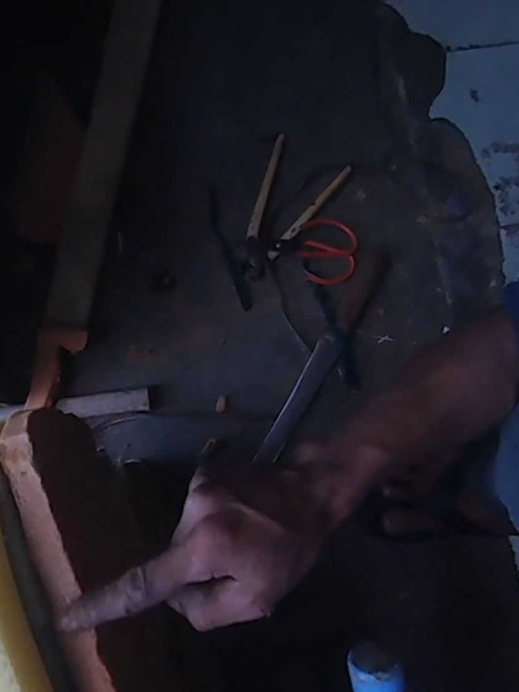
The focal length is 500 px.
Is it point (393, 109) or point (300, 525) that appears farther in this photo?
point (393, 109)

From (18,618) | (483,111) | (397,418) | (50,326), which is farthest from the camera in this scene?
(483,111)

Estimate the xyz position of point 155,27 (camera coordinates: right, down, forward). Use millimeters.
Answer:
(-158, -484, 754)

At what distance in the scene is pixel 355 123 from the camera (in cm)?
73.9

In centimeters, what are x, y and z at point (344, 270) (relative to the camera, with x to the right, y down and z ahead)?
(11.6, -10.3, 68.1)

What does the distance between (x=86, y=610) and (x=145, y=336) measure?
0.446 meters

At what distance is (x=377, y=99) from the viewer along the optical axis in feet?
2.441

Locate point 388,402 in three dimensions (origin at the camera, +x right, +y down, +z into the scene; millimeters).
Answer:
(90, 39, 344)

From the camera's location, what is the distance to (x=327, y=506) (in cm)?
30.5

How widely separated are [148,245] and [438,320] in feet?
1.361

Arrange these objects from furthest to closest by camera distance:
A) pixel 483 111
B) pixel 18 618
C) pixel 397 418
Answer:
pixel 483 111 > pixel 397 418 > pixel 18 618

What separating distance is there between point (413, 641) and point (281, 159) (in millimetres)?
640

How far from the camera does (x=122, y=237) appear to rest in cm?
70.4

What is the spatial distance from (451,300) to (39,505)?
0.575m

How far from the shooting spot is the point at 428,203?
698mm

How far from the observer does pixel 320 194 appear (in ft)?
2.318

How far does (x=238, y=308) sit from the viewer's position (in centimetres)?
68.3

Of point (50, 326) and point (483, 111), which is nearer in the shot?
point (50, 326)

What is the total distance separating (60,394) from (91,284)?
155mm

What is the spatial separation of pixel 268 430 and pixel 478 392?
0.339 meters

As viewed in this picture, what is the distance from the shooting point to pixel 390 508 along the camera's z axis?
1.977 feet

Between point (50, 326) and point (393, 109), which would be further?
point (393, 109)

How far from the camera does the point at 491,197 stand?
69.6 centimetres
